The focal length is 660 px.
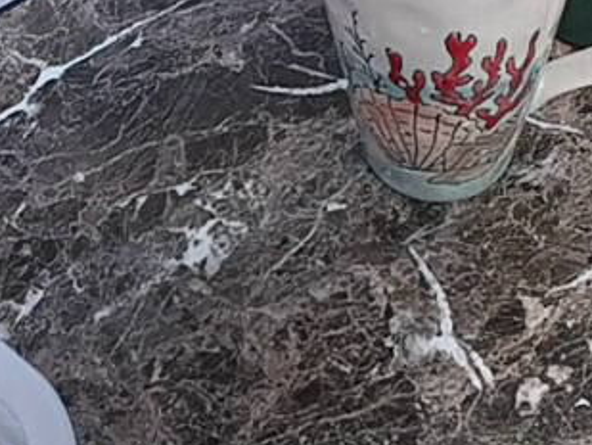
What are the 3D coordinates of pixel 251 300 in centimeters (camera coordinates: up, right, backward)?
(-3.4, -1.9, -28.9)

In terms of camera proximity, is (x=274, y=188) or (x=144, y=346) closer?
(x=144, y=346)

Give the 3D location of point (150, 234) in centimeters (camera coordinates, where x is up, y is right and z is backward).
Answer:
(-0.6, -7.0, -31.2)

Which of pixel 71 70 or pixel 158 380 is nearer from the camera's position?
pixel 158 380

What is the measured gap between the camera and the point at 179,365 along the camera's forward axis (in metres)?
0.28

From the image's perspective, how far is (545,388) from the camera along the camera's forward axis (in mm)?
251

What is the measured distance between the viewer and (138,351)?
11.20 inches

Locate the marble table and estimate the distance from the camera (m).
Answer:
[288,386], 0.268 m

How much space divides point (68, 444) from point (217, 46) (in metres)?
0.26

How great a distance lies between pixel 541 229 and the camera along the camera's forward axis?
0.28m

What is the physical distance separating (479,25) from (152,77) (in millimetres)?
223

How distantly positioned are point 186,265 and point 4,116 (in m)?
0.16

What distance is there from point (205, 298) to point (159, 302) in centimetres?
2.2

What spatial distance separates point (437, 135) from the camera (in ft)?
0.80

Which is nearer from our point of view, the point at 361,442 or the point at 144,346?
the point at 361,442

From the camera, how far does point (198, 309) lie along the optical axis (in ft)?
0.95

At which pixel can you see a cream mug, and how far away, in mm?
[451,2], 176 mm

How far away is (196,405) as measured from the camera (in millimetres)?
270

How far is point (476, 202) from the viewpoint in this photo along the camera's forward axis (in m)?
0.29
